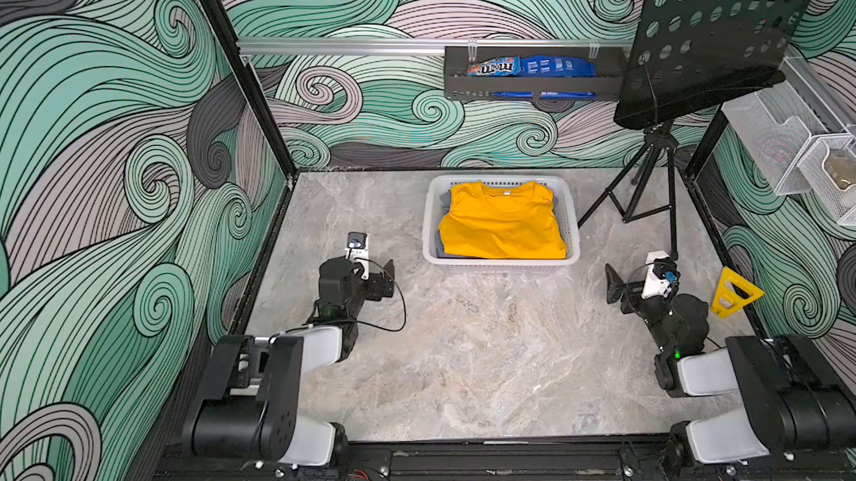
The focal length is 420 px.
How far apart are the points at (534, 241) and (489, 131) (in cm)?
37.1
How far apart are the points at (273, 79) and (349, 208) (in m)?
0.370
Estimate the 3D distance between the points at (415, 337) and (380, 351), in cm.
7.6
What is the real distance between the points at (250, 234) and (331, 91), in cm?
41.6
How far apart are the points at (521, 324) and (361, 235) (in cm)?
39.8
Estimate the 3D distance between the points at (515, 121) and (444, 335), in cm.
59.5
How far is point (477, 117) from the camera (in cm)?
115.3
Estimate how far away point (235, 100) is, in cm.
100.9
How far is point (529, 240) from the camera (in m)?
0.987
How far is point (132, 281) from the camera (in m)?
0.701
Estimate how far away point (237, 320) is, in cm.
99.0
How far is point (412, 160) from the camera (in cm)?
125.7
